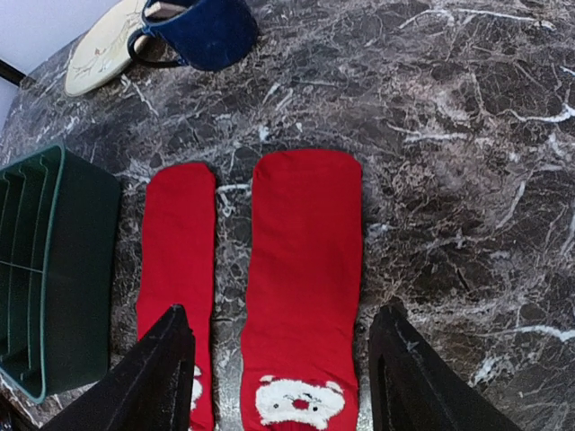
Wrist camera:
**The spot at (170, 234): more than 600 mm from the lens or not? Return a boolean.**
False

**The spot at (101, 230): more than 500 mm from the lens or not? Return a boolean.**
False

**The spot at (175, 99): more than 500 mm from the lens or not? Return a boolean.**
False

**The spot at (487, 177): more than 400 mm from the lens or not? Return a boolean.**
False

